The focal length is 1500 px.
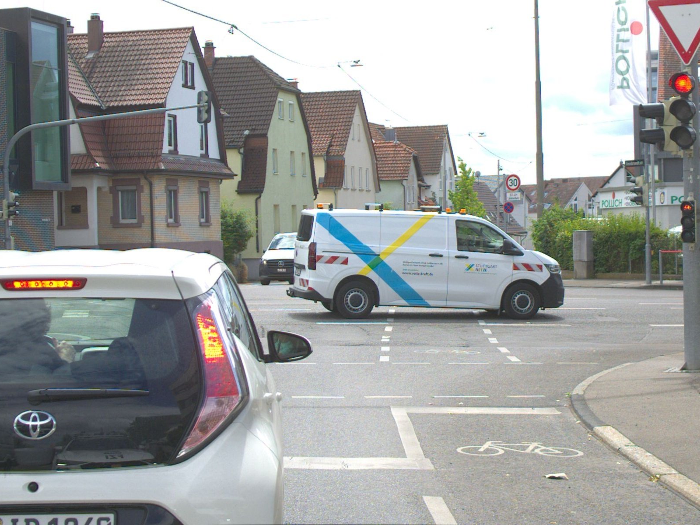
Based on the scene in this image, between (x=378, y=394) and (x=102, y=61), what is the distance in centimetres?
5273

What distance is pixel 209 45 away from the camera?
65.9m

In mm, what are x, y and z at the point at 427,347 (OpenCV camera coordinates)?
(1090, 1194, 21149)

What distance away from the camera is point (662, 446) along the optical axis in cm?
1087

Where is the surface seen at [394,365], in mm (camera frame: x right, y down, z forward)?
(543, 1233, 18114)

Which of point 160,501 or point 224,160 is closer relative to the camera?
point 160,501

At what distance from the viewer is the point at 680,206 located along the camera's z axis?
53.8 m

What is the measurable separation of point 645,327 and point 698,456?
1639cm

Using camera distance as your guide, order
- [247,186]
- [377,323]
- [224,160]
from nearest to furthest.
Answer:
[377,323]
[224,160]
[247,186]

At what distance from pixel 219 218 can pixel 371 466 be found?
2294 inches

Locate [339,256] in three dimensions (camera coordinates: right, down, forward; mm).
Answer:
(-184, -105, 26608)

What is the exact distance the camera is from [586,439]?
11.7 metres

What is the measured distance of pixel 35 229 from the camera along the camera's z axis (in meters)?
51.6

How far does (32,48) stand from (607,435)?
140ft

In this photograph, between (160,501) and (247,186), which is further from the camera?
(247,186)

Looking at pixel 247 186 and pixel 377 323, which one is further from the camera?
pixel 247 186

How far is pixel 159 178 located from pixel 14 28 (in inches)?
507

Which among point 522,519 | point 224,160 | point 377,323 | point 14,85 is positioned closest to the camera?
point 522,519

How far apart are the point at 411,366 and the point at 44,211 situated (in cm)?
3632

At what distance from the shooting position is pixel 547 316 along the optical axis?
91.7 ft

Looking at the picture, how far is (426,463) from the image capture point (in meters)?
10.3

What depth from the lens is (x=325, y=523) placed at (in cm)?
818

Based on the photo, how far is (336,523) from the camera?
321 inches
